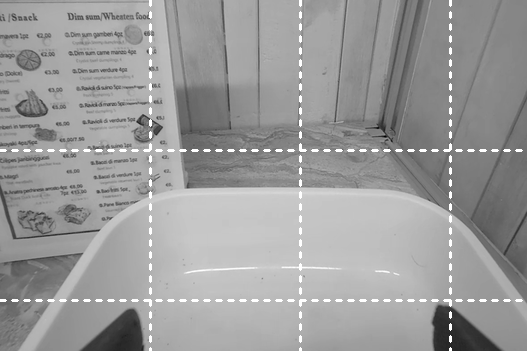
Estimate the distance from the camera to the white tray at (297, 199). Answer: 228 millimeters
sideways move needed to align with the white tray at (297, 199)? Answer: right by 4 millimeters
